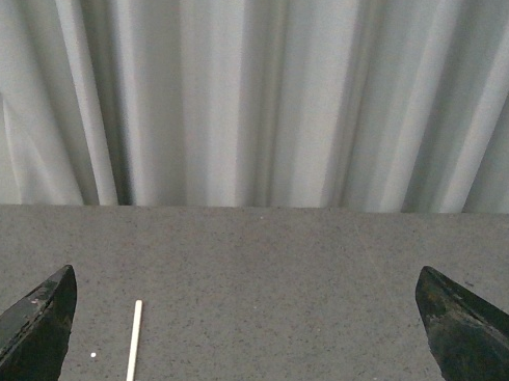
[INFO] the chopstick seen at (130, 363) alignment move from the gripper axis (cm): 8.0 to the left; 28.2 down
[INFO] end effector approach distance the chopstick seen at (130, 363) (cm): 18.3
